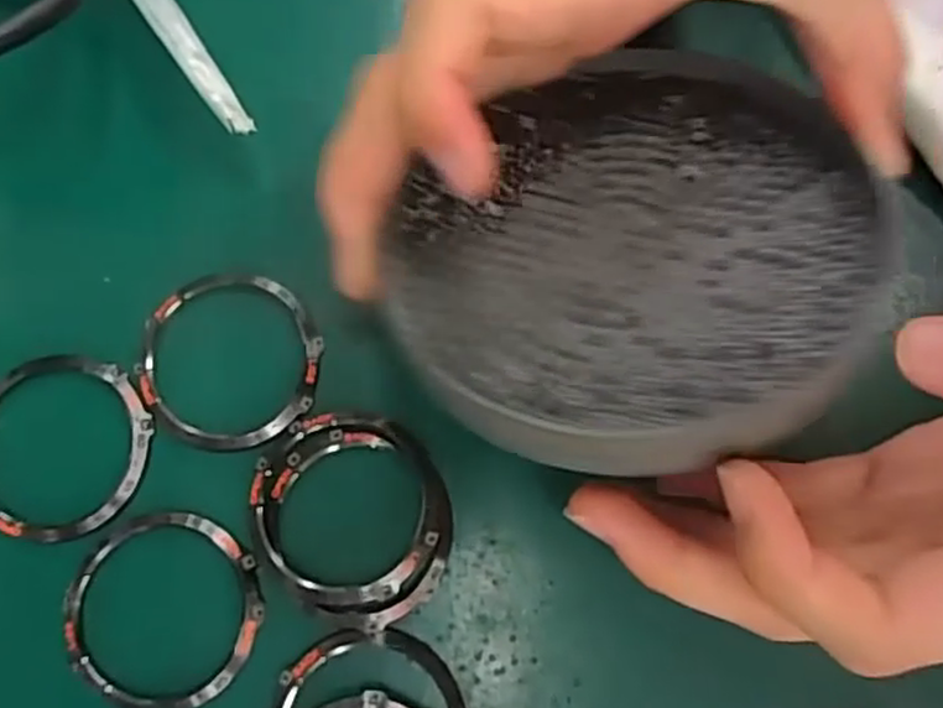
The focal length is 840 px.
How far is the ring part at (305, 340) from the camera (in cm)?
22.0
